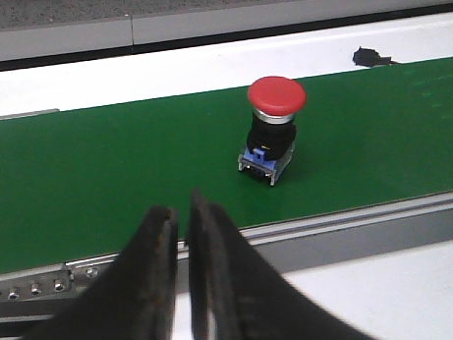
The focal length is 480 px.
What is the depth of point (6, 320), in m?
0.301
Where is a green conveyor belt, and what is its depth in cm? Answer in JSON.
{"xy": [59, 187], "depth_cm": 36.1}
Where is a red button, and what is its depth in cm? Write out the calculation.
Pixel: (275, 95)
Edges: (248, 95), (306, 95)
Size in pixels = 306 - 248 = 58 px
Actual size: about 3.7 cm
Depth = focal length * actual size / size in pixels = 480 * 3.7 / 58 = 30.6 cm
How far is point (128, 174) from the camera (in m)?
0.370
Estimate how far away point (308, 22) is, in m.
0.631
